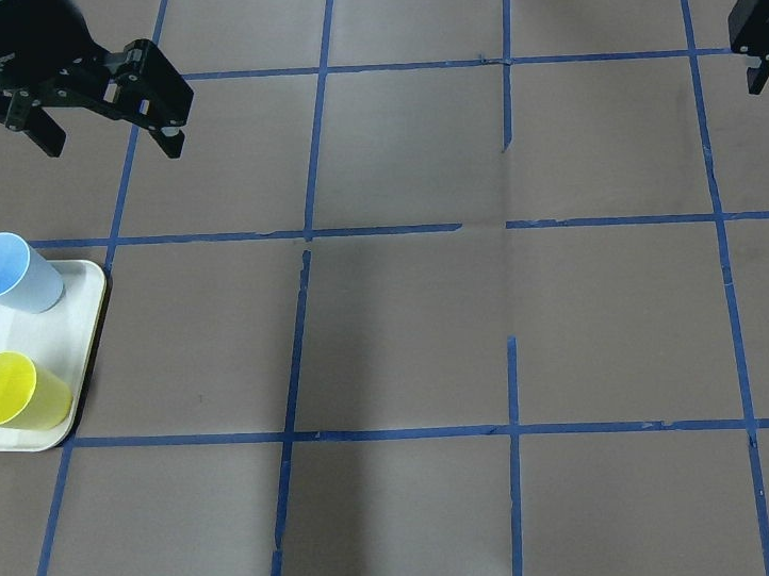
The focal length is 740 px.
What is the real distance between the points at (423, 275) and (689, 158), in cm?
35.2
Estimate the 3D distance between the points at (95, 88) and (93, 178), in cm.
53.2
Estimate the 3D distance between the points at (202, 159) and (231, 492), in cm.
41.5
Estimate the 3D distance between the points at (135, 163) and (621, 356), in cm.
65.0
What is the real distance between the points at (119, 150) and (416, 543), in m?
0.618
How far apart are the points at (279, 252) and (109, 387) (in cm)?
23.5
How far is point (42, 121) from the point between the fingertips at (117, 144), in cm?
5.1
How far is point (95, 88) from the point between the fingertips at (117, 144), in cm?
8.8
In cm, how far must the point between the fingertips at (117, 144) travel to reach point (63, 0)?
14.7
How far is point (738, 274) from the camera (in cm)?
84.2
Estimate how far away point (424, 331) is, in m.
0.834
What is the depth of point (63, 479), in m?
0.792
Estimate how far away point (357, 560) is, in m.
0.742
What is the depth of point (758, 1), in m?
0.442
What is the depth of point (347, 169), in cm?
92.8
